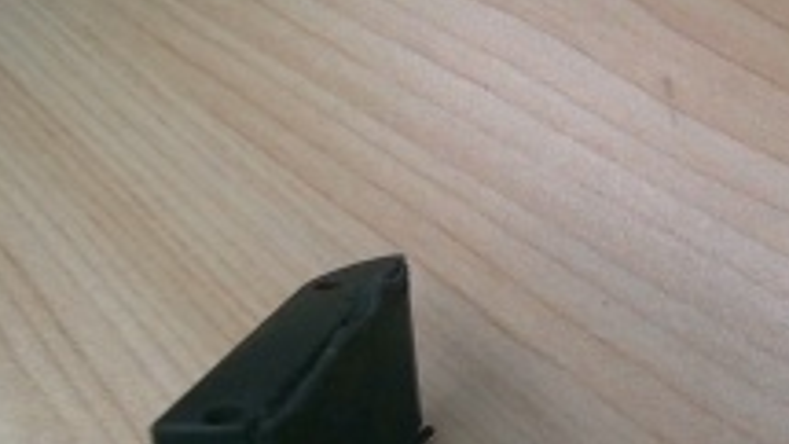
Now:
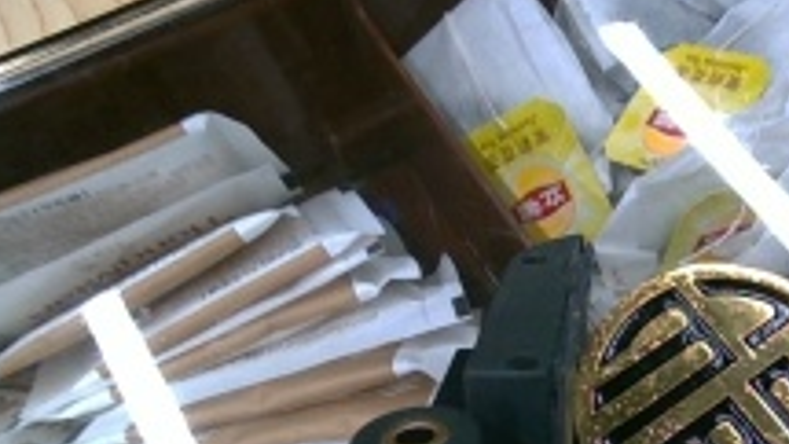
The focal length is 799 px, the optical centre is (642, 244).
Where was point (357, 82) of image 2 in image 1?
out of view
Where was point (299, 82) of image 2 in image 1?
out of view
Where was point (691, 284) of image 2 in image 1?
out of view
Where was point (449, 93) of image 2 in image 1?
out of view
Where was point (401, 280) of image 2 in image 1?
out of view
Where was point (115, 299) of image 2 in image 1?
out of view
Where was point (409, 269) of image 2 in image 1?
out of view
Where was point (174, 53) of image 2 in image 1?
out of view
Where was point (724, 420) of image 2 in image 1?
out of view
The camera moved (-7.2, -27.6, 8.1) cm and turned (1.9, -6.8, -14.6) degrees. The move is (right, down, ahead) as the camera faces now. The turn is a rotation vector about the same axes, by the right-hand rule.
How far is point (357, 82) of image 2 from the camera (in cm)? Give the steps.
Same point in image 1: out of view, so can't triangulate
Estimated depth ≈ 18.2 cm
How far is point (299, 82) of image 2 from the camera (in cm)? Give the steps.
Same point in image 1: out of view, so can't triangulate
Estimated depth ≈ 17.3 cm
